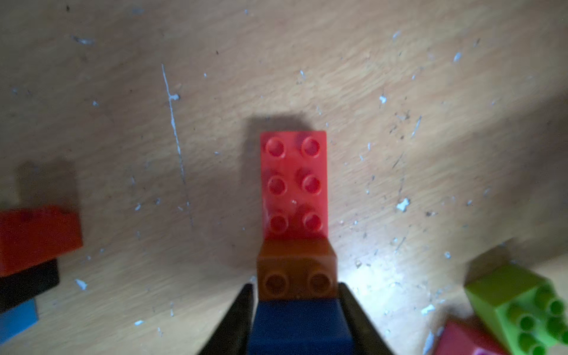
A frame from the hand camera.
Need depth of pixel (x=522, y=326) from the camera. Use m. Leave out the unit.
0.100
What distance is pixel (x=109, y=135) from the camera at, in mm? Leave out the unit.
107
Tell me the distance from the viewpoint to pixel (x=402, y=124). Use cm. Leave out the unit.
11.2
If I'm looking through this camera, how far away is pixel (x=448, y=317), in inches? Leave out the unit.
4.8
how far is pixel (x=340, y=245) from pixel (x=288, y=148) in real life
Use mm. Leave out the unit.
63
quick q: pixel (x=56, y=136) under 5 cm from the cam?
No.
